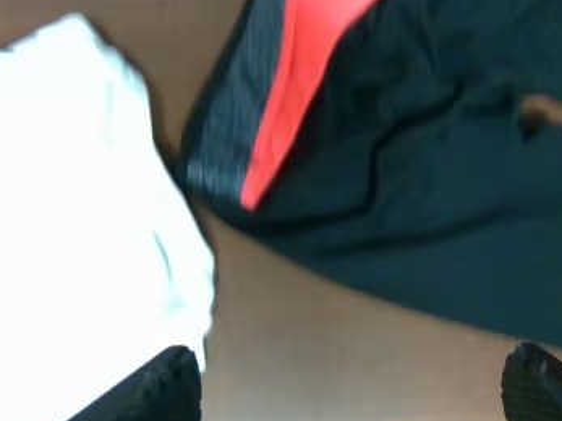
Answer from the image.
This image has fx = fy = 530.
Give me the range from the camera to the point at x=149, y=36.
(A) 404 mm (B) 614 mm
A
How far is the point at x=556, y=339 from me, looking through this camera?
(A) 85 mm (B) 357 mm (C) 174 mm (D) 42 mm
B
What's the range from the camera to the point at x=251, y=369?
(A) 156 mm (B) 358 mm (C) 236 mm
B
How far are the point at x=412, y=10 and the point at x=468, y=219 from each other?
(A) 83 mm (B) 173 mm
B
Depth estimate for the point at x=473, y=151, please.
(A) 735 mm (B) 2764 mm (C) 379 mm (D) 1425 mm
C
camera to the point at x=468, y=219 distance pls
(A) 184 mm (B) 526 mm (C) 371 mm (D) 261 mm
C
